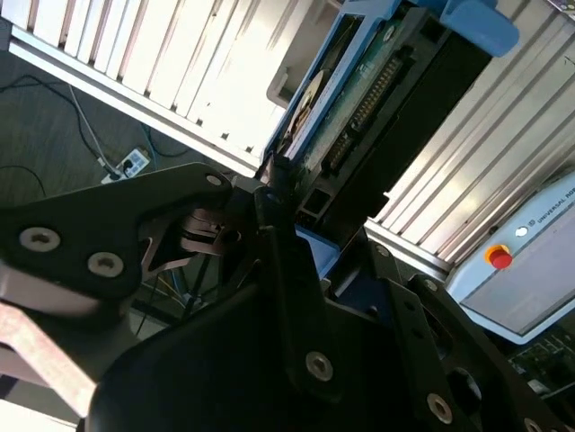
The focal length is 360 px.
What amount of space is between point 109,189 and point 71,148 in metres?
1.585

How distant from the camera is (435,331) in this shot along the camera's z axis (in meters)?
0.112

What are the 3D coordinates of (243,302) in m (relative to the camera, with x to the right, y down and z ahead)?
(-0.010, 0.021, 0.082)

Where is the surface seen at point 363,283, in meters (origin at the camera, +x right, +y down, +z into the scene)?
(0.026, 0.023, 0.119)

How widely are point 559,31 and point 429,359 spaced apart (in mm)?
529

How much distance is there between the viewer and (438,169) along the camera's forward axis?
1.735ft

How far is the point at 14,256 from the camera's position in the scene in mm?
63

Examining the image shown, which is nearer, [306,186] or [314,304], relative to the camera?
[314,304]

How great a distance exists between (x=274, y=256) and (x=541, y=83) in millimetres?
535

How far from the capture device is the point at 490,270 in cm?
56.3

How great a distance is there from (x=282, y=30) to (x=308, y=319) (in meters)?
0.447

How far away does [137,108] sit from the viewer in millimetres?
501

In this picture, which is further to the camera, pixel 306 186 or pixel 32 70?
pixel 32 70

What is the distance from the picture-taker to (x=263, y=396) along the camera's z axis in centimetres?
6.4

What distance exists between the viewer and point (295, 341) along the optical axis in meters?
0.070

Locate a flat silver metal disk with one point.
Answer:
[311,98]

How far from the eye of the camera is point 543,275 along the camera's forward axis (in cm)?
57.3
